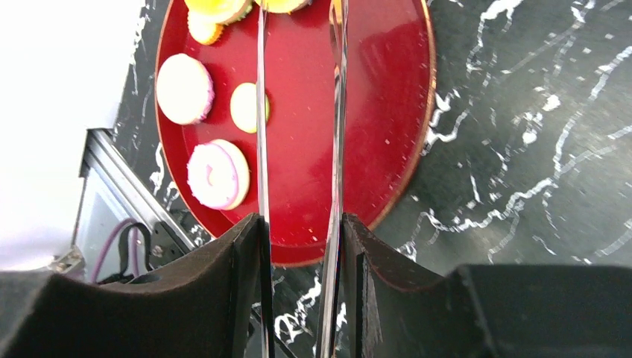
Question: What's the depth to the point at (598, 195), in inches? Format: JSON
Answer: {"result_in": 7.1}

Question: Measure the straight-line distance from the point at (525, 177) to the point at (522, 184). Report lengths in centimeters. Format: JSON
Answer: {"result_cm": 0.5}

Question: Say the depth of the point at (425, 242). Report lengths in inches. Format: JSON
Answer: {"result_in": 9.4}

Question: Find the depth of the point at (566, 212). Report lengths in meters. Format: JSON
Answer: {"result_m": 0.190}

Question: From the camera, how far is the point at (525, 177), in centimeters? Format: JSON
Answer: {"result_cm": 20.0}

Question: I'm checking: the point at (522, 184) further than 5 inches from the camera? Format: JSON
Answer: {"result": true}

